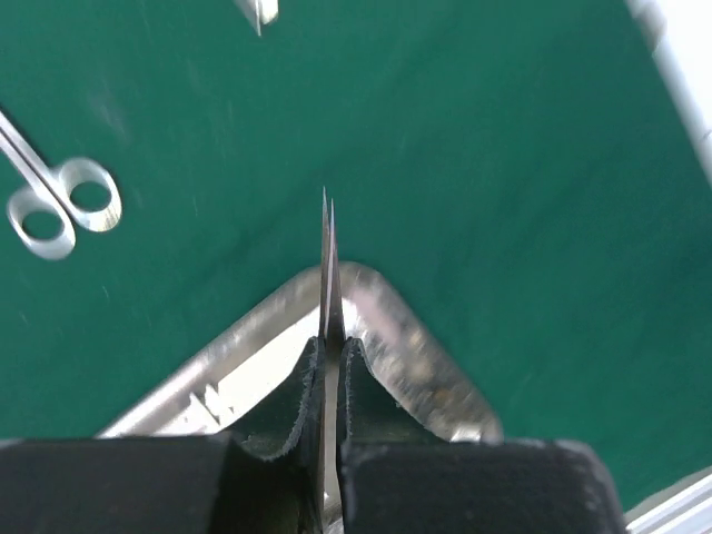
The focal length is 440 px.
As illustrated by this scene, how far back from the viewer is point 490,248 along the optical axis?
227 mm

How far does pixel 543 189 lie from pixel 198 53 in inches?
6.97

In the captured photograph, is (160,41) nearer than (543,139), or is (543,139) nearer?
(160,41)

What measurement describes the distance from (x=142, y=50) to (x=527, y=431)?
0.939 ft

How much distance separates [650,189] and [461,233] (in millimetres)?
103

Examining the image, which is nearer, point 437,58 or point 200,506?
point 200,506

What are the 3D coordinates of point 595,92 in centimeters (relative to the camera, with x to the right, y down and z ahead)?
(11.3, -8.7, 20.9)

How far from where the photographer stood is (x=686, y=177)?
22.5cm

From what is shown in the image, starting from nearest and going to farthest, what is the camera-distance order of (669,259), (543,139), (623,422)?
(543,139) < (669,259) < (623,422)

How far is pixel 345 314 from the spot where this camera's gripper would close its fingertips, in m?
0.08

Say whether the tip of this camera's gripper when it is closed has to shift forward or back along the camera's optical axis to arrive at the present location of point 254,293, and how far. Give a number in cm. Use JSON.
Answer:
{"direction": "forward", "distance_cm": 7.6}

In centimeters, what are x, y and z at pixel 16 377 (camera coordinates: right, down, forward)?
(-18.4, 5.7, 22.8)

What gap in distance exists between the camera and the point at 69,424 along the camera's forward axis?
23.7 centimetres

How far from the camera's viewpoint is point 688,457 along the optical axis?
0.28 meters

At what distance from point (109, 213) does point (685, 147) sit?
29.1 centimetres

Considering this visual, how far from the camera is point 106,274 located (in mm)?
216

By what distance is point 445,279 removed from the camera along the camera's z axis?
230mm

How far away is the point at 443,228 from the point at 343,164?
60 mm

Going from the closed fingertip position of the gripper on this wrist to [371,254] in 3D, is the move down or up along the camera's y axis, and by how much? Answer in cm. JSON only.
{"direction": "up", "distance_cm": 3.3}

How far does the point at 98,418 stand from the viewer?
0.24 m

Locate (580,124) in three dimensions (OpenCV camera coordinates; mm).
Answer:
(107, -73, 213)

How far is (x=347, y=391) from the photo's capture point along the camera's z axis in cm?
9.6

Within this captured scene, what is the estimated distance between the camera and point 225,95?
7.76 inches

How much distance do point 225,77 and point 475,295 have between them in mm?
164

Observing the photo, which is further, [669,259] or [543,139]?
[669,259]

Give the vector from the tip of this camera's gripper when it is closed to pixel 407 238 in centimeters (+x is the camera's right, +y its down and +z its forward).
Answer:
(3.1, -4.1, 7.4)

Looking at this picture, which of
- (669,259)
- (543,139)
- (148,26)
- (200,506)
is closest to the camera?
(200,506)
